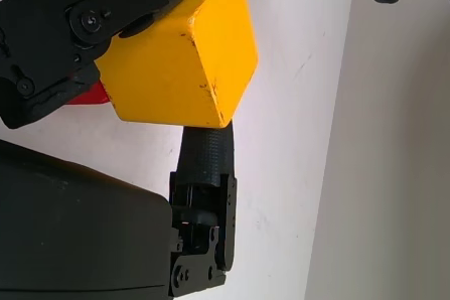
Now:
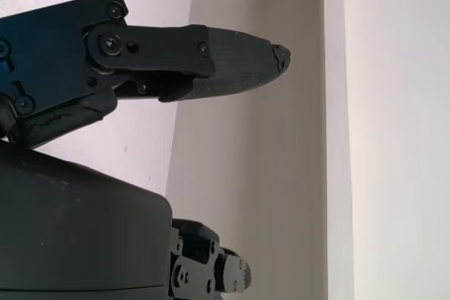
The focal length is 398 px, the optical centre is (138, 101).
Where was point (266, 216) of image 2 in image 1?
out of view
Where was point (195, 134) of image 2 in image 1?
[331, 299]
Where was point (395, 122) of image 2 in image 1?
out of view
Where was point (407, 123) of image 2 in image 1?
out of view
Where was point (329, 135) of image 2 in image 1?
out of view
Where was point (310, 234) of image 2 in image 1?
out of view
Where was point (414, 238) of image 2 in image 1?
out of view
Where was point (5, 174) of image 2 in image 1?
on the gripper
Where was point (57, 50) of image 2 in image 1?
on the gripper
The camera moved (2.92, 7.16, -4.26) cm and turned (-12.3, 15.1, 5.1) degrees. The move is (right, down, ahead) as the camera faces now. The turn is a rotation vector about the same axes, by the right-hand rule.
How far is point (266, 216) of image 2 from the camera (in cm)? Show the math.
Match in image 1: out of view, so can't triangulate
Estimated depth ≈ 61.2 cm
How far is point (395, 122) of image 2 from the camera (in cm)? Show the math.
Match in image 1: out of view, so can't triangulate
Estimated depth ≈ 60.5 cm
